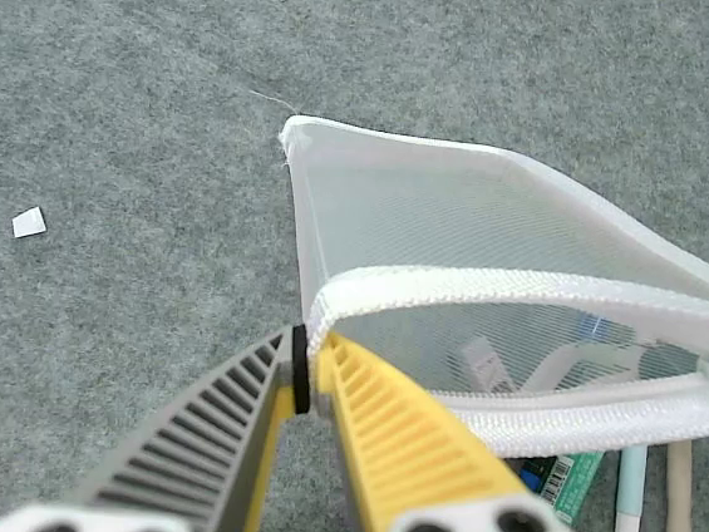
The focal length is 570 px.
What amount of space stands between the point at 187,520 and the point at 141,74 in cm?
26.6

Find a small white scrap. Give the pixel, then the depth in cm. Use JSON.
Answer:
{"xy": [30, 220], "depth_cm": 26.9}

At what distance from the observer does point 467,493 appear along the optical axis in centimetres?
8.4

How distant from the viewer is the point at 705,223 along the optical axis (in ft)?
1.104

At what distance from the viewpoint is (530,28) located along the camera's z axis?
1.099ft

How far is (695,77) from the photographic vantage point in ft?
1.148

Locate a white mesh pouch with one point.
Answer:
(446, 239)

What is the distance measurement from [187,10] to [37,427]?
8.71 inches

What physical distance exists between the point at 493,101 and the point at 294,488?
23.2 cm

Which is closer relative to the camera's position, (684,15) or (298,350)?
(298,350)

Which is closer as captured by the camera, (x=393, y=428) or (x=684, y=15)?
(x=393, y=428)

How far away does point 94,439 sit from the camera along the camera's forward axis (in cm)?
26.2

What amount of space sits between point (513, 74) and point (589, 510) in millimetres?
237

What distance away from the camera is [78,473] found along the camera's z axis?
10.18 inches

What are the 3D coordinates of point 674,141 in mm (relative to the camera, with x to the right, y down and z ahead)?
(187, -73, 341)

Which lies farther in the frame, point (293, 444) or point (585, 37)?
point (585, 37)

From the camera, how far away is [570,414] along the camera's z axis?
5.47 inches

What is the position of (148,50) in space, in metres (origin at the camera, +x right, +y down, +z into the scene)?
(-0.107, -0.112, 0.292)

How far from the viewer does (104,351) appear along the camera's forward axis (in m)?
0.268
